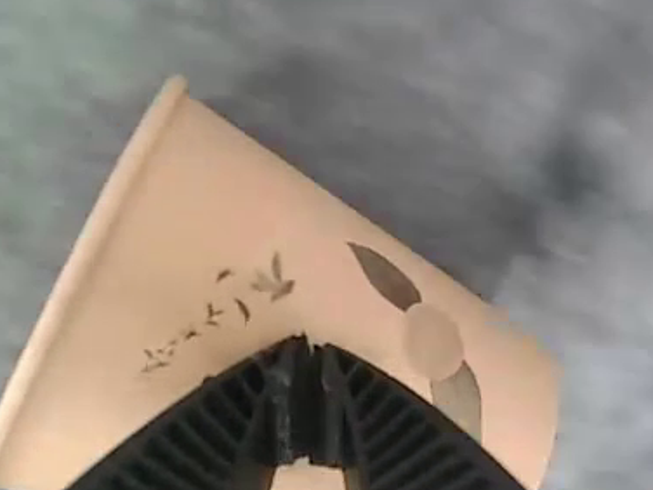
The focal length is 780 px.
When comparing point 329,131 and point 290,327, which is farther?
point 329,131

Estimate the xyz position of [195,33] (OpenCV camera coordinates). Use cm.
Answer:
(-2.6, -4.2, 15.6)

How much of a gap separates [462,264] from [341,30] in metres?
0.056

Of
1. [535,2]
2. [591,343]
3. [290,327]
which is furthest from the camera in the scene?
[591,343]

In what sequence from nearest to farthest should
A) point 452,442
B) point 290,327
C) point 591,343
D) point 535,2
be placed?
point 452,442, point 290,327, point 535,2, point 591,343

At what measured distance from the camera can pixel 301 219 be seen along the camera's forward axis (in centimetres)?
13.4

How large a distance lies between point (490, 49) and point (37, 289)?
0.355 ft

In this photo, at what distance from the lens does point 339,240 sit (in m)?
0.138

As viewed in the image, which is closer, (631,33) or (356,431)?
(356,431)

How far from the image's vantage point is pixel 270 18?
15.5cm

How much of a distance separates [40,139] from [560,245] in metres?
0.111

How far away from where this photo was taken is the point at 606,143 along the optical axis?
0.162 m

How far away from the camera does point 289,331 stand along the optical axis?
0.437 ft

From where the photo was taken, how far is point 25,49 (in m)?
0.157

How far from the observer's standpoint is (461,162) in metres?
0.164

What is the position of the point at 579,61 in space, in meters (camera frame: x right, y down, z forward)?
(0.051, -0.037, 0.157)

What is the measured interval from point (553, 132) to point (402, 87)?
0.033 metres

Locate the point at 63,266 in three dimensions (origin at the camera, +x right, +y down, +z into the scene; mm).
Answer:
(-56, 5, 171)

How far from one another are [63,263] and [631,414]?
0.436 ft

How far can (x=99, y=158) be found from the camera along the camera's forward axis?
0.164m

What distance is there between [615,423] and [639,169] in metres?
0.061

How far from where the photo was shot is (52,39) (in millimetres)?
157

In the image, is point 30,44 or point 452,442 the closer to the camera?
point 452,442
